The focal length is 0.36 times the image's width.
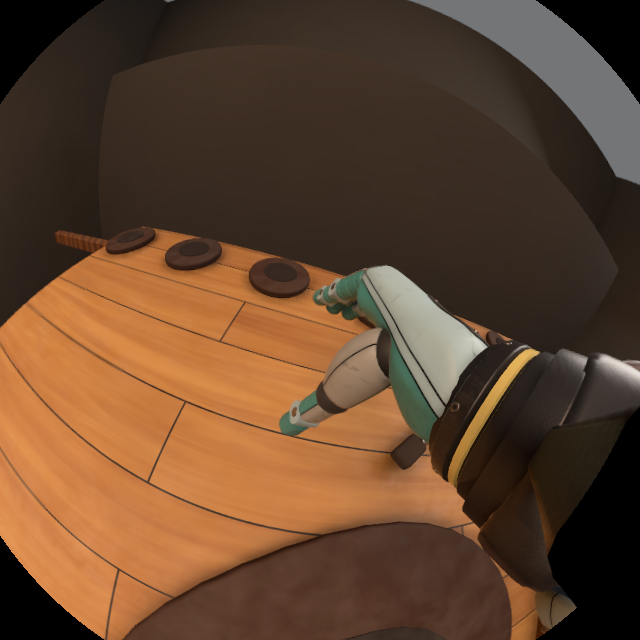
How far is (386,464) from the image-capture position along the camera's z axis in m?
0.24

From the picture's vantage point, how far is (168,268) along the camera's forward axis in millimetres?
423

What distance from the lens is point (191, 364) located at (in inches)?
10.83

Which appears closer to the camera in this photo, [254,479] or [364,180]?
[254,479]

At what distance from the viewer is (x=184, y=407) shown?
0.23 metres

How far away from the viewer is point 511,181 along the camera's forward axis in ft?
1.72

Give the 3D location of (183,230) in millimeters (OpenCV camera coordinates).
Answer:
(-554, -363, 783)

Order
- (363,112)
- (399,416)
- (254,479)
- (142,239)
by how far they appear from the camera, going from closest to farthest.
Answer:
(254,479), (399,416), (142,239), (363,112)

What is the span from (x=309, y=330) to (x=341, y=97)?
27.59 inches

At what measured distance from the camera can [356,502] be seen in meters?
0.20

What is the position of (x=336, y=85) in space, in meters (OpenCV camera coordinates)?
(0.050, -0.711, 0.447)

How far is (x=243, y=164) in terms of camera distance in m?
0.63

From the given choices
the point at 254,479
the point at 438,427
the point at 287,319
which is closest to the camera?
the point at 438,427

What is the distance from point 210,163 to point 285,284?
596mm

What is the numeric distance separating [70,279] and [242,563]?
1.961 feet

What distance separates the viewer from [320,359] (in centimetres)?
35.2

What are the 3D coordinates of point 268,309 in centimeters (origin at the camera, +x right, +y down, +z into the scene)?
(-9.3, -1.9, 41.1)

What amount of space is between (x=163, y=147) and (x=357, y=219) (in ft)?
2.65

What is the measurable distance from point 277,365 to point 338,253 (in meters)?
0.58

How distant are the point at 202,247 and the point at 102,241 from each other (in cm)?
50.8

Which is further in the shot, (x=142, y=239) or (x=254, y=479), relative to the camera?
(x=142, y=239)

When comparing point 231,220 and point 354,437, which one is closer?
point 354,437

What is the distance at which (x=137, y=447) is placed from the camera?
16.7 centimetres
